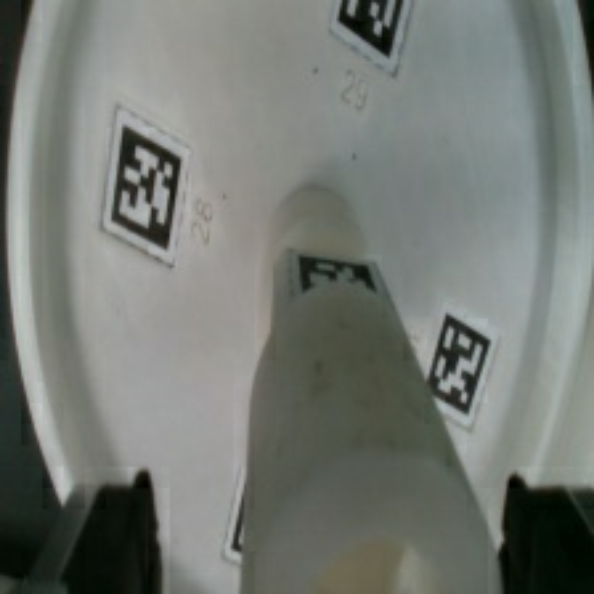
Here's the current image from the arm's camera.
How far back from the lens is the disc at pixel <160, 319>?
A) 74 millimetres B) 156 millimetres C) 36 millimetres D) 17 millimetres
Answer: B
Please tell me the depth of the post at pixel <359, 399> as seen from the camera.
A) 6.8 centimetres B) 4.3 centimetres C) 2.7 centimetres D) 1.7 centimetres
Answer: A
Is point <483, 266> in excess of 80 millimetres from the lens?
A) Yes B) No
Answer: A
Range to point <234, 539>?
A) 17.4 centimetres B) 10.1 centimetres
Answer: A
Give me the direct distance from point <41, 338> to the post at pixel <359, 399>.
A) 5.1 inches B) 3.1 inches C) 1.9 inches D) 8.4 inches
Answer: A
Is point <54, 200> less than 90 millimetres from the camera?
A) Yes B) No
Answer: B
